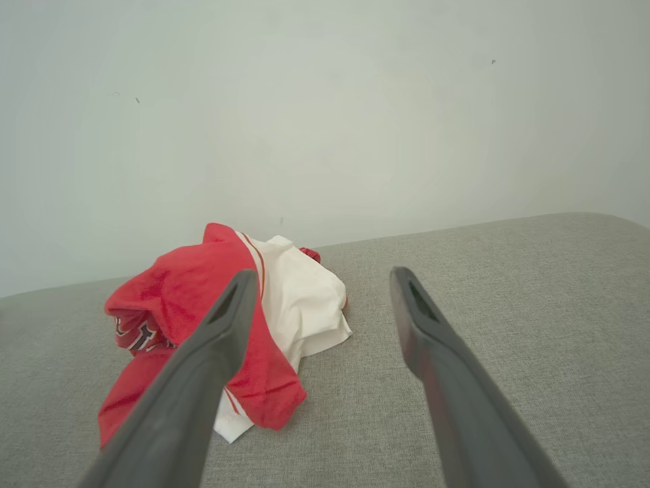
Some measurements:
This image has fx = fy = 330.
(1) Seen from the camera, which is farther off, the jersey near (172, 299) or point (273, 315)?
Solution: point (273, 315)
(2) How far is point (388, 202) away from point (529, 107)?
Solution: about 269 millimetres
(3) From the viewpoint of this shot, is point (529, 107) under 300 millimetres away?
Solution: no
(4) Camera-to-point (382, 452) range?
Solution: about 186 millimetres
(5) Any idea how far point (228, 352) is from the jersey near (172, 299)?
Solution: about 139 millimetres
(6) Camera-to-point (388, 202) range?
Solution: about 607 millimetres
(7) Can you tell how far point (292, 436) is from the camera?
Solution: about 205 millimetres
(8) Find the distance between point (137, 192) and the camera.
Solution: about 637 millimetres
